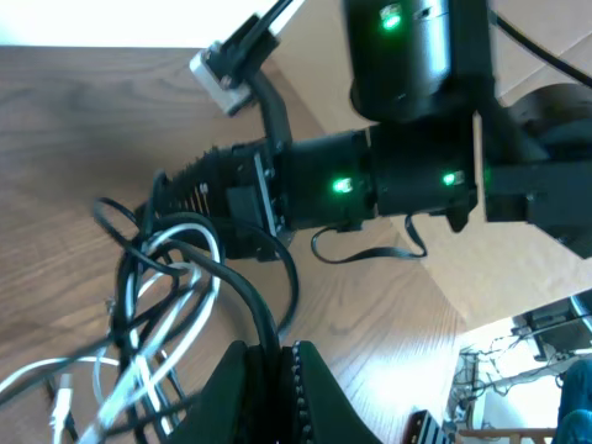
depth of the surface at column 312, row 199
9.2in
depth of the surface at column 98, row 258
16.1in
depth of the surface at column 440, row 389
29.3in
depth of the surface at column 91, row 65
21.1in
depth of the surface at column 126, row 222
17.9in
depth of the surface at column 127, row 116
21.2in
